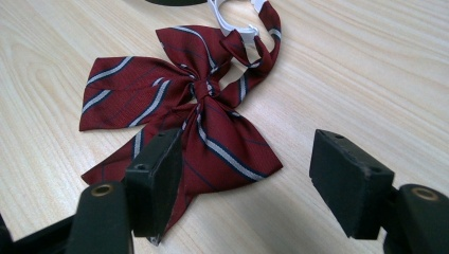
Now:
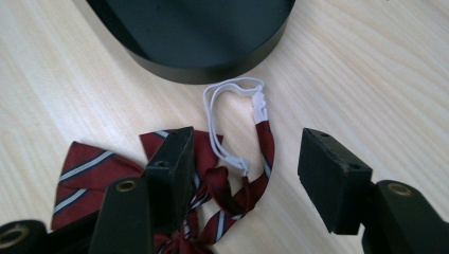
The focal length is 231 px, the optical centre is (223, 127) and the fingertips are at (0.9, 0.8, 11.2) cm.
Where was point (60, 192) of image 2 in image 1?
[88, 92]
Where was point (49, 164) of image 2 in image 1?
[77, 84]
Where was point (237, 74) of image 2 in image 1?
out of view
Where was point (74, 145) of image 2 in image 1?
[97, 60]
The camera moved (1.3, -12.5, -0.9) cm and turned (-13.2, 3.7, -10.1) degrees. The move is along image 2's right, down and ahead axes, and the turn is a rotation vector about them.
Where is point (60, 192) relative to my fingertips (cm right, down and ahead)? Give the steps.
Match in image 1: (88, 92)
Lens distortion: small
Corrected for the turn = (88, 92) rotated by (13.2, -3.7, 10.1) degrees = (70, 4)
Parallax in y = 4 - 192 = -188 px
Pixels from centre = 4 - 127 = -123 px
Depth = (focal length * move down - pixels from centre * move ahead) / parallax = (231 * (-12.5) - (-123) * (-0.9)) / (-188) = (-2887.5 - 110.7) / (-188) = -2998.2 / (-188) = 15.9 cm
Right of the camera = (x - centre x) * depth / focal length = (60 - 223) * 15.9 / 231 = -11.2 cm
Down from the camera = (y - centre y) * depth / focal length = (192 - 127) * 15.9 / 231 = 4.5 cm
From the fingertips = (right, down, depth) - fingertips = (-11.2, 4.5, 15.9) - (0.9, 0.8, 11.2) = (-12.1, 3.7, 4.7) cm
Is that point where the fingertips would close? no
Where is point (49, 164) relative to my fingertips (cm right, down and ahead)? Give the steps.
Match in image 1: (77, 84)
Lens distortion: small
Corrected for the turn = (77, 84) rotated by (13.2, -3.7, 10.1) degrees = (57, -9)
Parallax in y = -9 - 164 = -173 px
Pixels from centre = -9 - 127 = -136 px
Depth = (focal length * move down - pixels from centre * move ahead) / parallax = (231 * (-12.5) - (-136) * (-0.9)) / (-173) = (-2887.5 - 122.4) / (-173) = -3009.9 / (-173) = 17.4 cm
Right of the camera: about -13.3 cm
Down from the camera: about 2.8 cm
From the fingertips = (right, down, depth) - fingertips = (-13.3, 2.8, 17.4) - (0.9, 0.8, 11.2) = (-14.2, 2.0, 6.2) cm
Is that point where the fingertips would close? no
